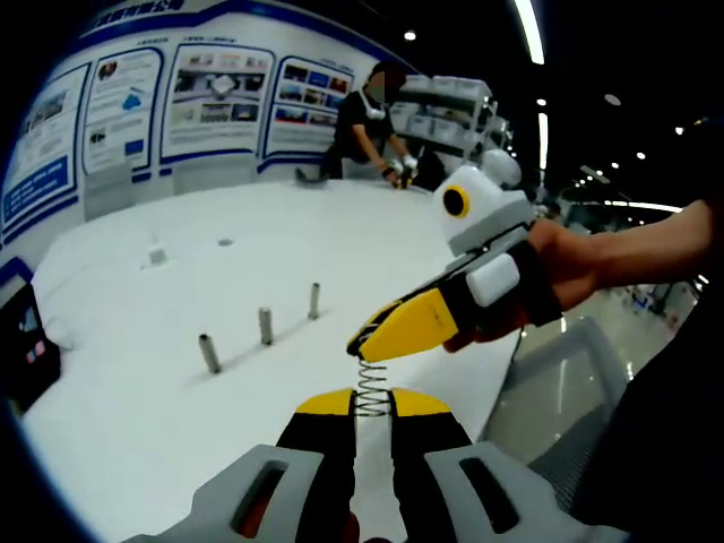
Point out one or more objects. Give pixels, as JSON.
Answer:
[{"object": "spring", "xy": [371, 388]}]

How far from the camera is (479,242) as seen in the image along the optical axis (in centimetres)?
17.1

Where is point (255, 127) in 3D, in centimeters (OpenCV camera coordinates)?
(-100.9, -136.9, 170.9)

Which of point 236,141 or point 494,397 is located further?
point 236,141

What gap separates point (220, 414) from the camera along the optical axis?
187 mm

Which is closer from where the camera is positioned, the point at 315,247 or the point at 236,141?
the point at 315,247

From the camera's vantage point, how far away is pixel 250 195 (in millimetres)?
834

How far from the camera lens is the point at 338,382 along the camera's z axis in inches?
10.32

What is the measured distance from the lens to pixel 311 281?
0.429 m

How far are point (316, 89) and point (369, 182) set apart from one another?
1474 millimetres

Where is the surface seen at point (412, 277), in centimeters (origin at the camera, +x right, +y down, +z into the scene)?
(10.1, 0.1, 51.3)

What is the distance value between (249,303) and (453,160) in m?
2.712

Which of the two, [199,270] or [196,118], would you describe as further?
[196,118]

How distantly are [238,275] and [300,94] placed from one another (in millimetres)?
2330

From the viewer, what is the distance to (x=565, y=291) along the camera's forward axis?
5.90 inches

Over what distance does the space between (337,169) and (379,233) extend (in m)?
0.950

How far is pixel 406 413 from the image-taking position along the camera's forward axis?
81 mm

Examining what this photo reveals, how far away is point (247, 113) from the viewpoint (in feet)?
5.160
